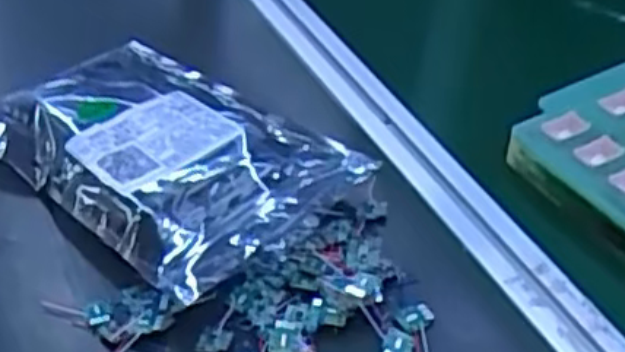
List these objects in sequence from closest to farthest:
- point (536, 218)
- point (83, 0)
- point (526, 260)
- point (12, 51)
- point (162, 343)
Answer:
point (162, 343) < point (526, 260) < point (536, 218) < point (83, 0) < point (12, 51)

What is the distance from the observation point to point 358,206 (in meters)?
0.604

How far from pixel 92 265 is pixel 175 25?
0.474m

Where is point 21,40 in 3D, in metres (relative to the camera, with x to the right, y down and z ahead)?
(-0.414, -0.193, 1.270)

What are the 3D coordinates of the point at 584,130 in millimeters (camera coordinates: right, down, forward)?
(191, -32, 653)

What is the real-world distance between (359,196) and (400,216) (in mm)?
30

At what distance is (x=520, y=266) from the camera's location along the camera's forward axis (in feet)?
1.898

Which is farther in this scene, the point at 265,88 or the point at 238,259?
the point at 265,88

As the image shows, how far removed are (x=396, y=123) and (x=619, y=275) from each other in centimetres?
19.2

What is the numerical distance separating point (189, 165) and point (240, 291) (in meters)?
0.090

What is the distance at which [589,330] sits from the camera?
0.536 meters

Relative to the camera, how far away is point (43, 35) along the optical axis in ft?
4.058

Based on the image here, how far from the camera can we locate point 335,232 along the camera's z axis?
57.9cm

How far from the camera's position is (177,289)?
0.512m

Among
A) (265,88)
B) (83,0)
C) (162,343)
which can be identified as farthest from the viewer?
(83,0)

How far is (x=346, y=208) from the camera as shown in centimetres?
59.8

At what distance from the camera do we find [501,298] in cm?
54.9

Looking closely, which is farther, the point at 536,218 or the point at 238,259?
the point at 536,218

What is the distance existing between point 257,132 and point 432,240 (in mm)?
145

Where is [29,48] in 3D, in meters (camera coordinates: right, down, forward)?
(-0.396, -0.178, 1.255)

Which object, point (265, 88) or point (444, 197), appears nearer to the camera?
point (444, 197)

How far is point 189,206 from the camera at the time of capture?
57.1 centimetres

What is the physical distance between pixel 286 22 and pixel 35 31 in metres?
0.586
